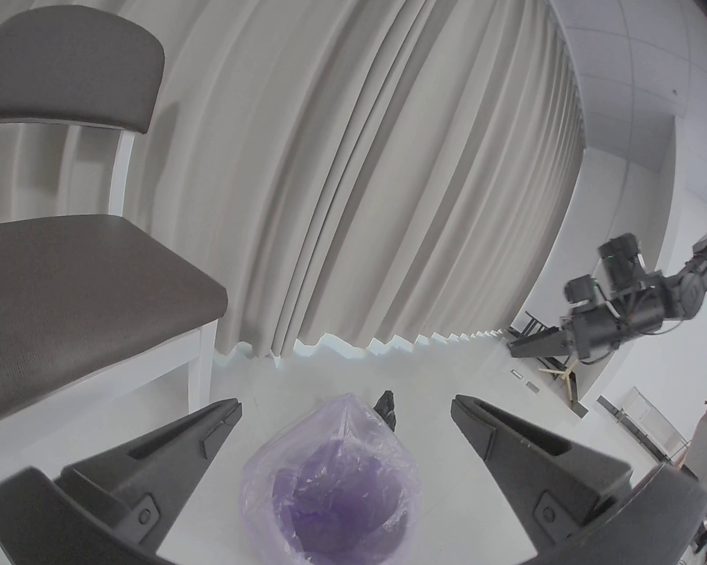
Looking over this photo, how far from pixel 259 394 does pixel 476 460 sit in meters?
0.82

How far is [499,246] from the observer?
1.34 m

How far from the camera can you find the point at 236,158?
47.2 cm

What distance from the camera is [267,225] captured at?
0.63 meters

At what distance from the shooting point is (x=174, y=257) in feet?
0.84

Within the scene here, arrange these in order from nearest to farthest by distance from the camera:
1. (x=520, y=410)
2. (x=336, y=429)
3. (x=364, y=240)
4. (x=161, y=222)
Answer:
(x=336, y=429) → (x=161, y=222) → (x=364, y=240) → (x=520, y=410)

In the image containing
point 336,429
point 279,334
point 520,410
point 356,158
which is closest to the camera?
point 336,429

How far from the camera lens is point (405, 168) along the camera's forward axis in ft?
2.47

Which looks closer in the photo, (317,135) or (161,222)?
(161,222)

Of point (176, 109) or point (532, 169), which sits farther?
point (532, 169)

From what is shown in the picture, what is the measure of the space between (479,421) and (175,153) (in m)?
0.63

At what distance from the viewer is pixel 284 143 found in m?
0.48

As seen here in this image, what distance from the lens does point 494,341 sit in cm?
210.3

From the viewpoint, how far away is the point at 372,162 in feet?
2.29

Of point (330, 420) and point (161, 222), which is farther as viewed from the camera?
point (161, 222)

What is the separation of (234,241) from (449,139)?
2.765 feet

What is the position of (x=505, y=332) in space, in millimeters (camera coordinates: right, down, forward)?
(1926, 611, 2547)

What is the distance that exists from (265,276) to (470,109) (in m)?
1.00

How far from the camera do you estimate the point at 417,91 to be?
2.021 feet

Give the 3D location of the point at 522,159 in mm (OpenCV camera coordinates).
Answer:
(1093, -789, 1173)

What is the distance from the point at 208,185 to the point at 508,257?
74.89 inches

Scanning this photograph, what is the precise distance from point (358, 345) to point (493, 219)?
1.06 m

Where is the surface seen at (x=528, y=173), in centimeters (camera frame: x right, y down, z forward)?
(115.6, -71.7, 120.6)
